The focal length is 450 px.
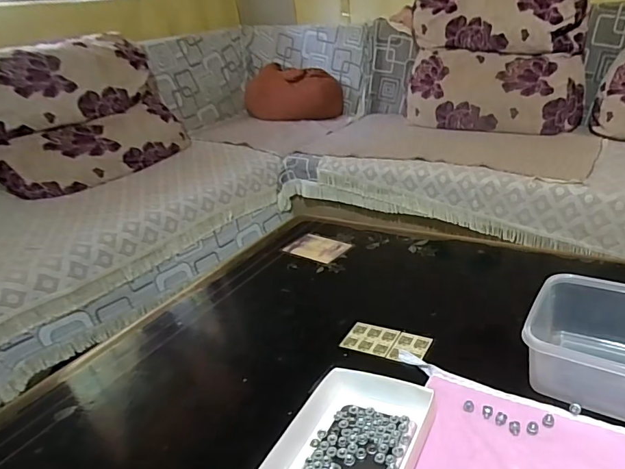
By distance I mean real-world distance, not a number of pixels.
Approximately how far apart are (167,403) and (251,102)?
1.656m

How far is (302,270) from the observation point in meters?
0.839

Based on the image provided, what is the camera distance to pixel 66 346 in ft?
3.525

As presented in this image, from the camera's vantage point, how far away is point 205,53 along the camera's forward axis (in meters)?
2.048

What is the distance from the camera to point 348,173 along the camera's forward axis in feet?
4.883

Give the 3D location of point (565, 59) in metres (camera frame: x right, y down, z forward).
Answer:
(0.884, -0.606, 1.492)

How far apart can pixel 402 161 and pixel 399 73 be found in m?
0.713

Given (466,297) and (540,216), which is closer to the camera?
(466,297)

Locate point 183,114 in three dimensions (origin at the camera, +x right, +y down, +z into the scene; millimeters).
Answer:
(-473, -453, 1909)

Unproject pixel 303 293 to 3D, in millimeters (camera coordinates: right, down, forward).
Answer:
(-9, 102, 766)

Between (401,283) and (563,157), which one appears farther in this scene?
(563,157)

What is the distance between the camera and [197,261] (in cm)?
140.2

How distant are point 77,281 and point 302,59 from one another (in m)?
1.418

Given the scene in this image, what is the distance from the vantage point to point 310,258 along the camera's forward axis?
872mm

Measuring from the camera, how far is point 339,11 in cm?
211.8

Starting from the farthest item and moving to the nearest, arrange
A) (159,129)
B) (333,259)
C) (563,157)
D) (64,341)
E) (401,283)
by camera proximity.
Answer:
(159,129) > (563,157) > (64,341) > (333,259) > (401,283)

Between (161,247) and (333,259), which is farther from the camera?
(161,247)

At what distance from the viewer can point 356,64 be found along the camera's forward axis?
2.020 m

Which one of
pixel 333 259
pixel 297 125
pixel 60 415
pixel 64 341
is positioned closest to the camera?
pixel 60 415

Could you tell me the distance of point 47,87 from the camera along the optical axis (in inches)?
52.91

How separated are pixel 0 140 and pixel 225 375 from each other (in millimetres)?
952

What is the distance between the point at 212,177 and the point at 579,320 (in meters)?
1.205

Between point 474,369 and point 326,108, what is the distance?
1641 millimetres
